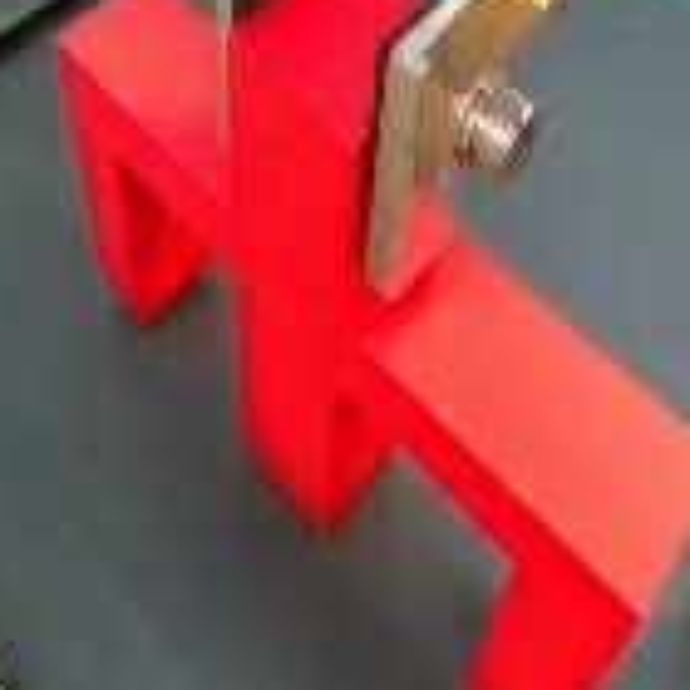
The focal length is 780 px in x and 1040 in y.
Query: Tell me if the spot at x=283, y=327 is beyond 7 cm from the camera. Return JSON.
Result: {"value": true}
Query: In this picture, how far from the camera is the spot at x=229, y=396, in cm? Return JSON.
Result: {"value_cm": 22.0}
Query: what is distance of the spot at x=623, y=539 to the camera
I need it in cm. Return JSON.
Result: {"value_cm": 13.9}
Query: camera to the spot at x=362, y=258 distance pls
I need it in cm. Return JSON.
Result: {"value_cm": 15.1}
